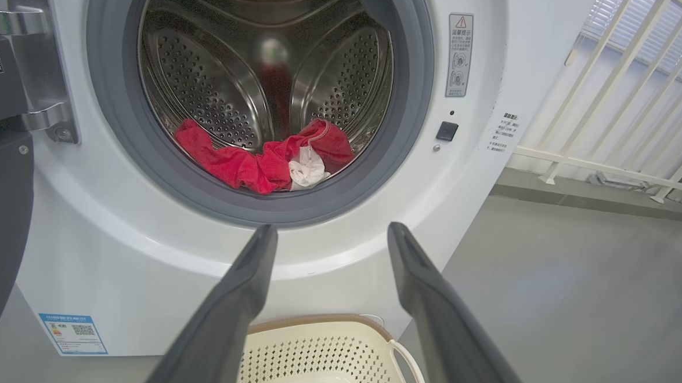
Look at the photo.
> depth of the surface at 153,258
A rough figure will do.
32cm or so.
> Estimate the camera's range to the surface at 385,189. A rough figure will do.
The depth is 36cm.
> If you measured from the camera, would the surface at 286,307 or the surface at 532,355 be closer?
The surface at 286,307, it seems.
> If you measured from the camera, how much farther would the surface at 620,253 be than the surface at 645,332? A rough figure will do.
Just about 32cm.
> What's the 3D distance the surface at 532,355 to the surface at 645,332? A rough figure will do.
Looks like 44cm.
> Is the camera more than 20cm away from the surface at 359,320?
Yes
